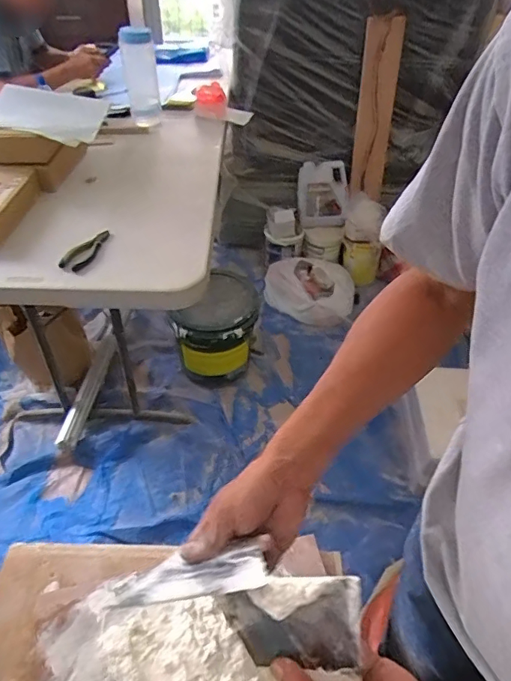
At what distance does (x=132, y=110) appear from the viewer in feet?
5.086

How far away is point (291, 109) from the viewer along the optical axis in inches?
71.50

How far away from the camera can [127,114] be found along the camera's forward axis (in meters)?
1.545

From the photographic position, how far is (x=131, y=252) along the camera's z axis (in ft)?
3.669

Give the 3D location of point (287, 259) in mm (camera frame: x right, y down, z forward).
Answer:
(137, -354, 2067)

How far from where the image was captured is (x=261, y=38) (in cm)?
166.1

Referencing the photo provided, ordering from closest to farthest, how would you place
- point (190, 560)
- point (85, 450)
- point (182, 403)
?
point (190, 560), point (85, 450), point (182, 403)

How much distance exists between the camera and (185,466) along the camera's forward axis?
5.040ft

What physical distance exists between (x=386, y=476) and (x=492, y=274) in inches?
50.83

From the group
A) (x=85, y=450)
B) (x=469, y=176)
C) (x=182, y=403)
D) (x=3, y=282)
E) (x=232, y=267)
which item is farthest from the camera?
(x=232, y=267)

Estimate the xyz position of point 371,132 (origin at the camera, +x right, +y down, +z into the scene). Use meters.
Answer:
(0.468, -0.844, 1.897)

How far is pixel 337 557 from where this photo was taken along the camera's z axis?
75.2cm

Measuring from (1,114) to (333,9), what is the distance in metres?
1.139

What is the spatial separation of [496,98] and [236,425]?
57.33 inches

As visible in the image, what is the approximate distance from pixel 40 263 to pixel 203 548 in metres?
0.784

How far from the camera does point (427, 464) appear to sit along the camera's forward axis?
4.558 ft

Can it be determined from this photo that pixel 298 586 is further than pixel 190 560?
No

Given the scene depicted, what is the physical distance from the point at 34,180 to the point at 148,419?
0.811 metres

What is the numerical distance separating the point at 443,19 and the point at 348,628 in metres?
1.996

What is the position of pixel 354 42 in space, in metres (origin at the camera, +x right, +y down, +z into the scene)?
(0.364, -1.094, 1.696)

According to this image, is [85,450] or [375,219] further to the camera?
[375,219]

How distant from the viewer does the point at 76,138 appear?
4.059 ft
